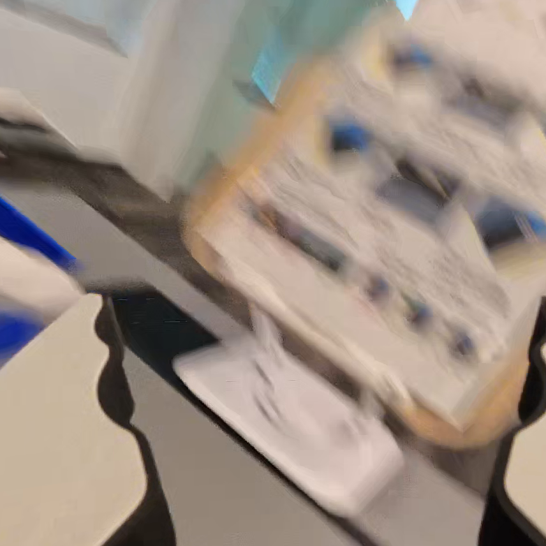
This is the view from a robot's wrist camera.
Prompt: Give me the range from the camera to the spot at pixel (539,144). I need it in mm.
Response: 403 mm

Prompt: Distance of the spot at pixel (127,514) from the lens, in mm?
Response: 70 mm

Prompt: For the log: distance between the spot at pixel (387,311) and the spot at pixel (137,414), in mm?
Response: 237 mm

